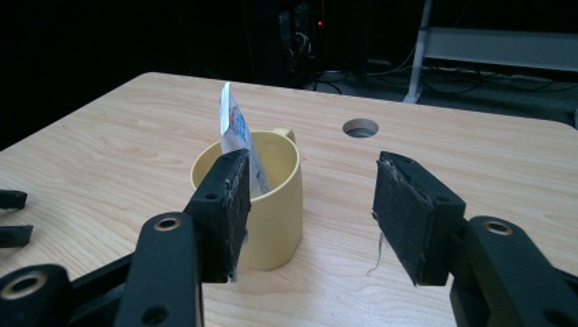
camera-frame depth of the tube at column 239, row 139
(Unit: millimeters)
About 180 mm.

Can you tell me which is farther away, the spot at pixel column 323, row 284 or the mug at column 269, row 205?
The spot at pixel column 323, row 284.

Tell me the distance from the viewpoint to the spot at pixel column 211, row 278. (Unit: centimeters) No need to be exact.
About 8 cm.

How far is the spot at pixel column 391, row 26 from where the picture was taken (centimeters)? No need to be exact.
About 180 cm.

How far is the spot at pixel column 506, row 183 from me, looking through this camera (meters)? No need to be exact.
About 0.31 m.

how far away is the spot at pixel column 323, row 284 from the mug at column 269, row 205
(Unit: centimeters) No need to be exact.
About 10 cm.

